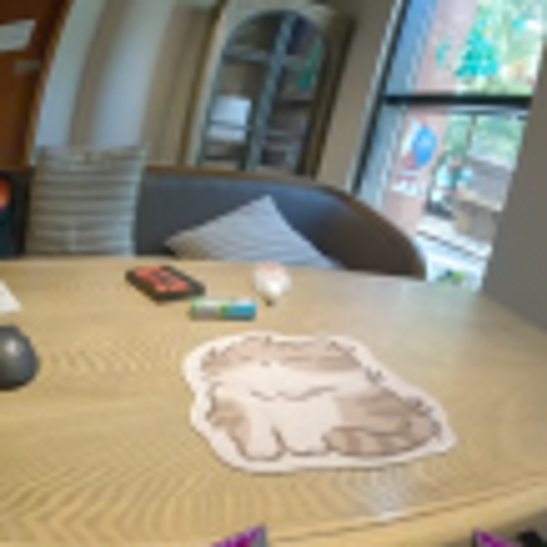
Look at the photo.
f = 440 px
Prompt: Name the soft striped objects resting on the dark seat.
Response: striped cushions

Prompt: Quick one: the spot at pixel [37, 138] nearer the lens than the mouse @ [7, 353]? True or false?
Response: false

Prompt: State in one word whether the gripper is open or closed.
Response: Open

Prompt: Has the spot at pixel [37, 434] got more than 60 cm of space between it and the camera? True or false?
Response: false

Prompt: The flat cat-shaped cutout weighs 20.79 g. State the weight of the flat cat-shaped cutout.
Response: The cat-shaped cutout weighs 20.79 g.

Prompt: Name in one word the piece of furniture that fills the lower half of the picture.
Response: Table

